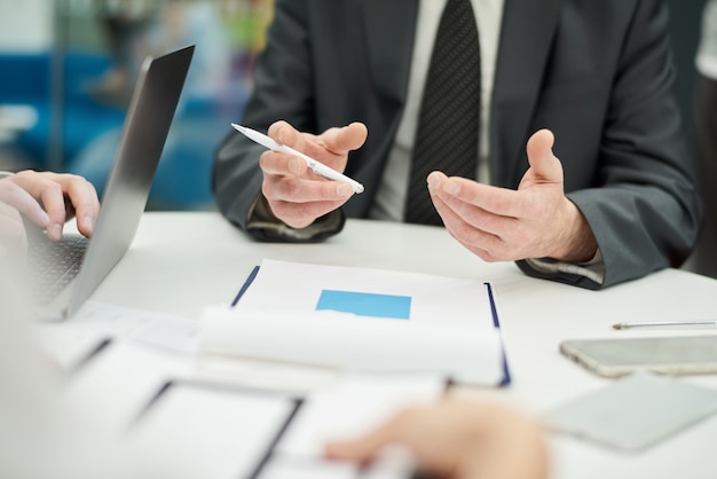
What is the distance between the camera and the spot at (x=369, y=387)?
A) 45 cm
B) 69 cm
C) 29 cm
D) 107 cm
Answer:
D
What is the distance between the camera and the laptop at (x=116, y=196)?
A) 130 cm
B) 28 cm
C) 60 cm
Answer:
A
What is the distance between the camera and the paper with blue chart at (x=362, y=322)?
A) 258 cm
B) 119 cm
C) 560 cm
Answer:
B
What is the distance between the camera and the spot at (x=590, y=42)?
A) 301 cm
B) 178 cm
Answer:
B
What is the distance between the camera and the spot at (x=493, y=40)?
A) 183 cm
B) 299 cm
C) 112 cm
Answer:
A
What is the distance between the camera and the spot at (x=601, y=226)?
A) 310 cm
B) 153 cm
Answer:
B
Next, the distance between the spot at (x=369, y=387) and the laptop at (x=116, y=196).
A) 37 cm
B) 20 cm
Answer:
A
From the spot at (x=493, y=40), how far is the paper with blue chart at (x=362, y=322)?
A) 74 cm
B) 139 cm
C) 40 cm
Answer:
A
